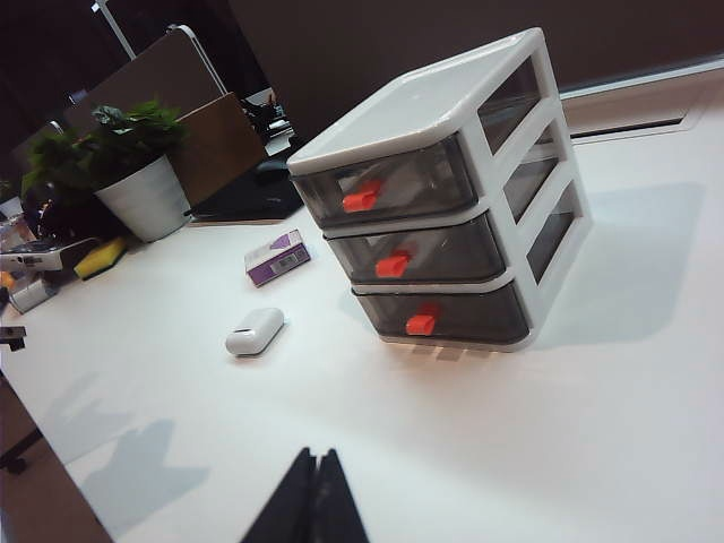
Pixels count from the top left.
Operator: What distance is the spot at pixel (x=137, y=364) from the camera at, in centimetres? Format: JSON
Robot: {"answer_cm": 55.3}
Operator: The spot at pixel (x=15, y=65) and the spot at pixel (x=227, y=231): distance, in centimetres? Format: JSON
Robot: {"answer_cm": 374.4}
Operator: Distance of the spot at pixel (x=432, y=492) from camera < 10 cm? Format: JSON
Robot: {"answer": false}
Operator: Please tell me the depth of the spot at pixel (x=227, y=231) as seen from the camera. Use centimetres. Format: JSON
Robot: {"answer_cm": 84.7}
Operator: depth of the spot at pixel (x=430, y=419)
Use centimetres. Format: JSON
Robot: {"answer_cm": 31.1}
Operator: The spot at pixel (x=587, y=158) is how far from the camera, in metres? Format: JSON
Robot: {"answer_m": 0.521}
